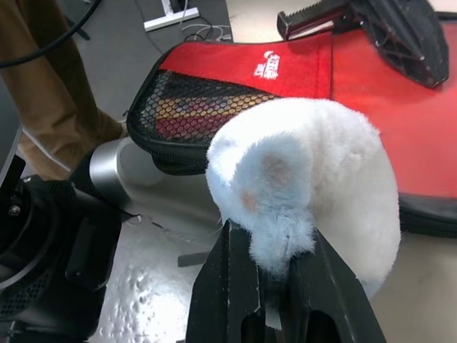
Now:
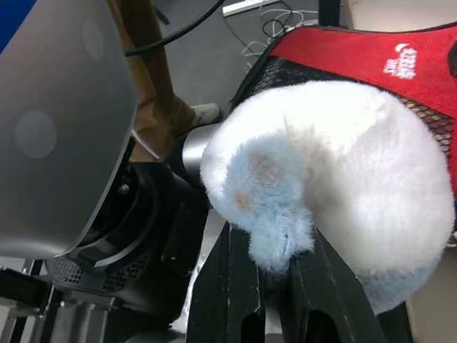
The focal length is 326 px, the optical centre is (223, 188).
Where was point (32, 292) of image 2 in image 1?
out of view
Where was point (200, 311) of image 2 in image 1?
on the gripper
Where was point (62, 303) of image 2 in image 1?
out of view
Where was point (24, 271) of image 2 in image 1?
out of view
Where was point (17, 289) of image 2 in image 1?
out of view
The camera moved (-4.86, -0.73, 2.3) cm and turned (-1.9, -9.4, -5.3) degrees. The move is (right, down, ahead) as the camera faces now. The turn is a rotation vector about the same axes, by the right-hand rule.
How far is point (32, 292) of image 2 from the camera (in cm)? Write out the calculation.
In image 1: out of view, so can't triangulate
Estimated depth ≈ 80.0 cm
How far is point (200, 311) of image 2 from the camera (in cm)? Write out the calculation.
In image 1: it moves with the camera, so can't triangulate
Estimated depth ≈ 6.2 cm
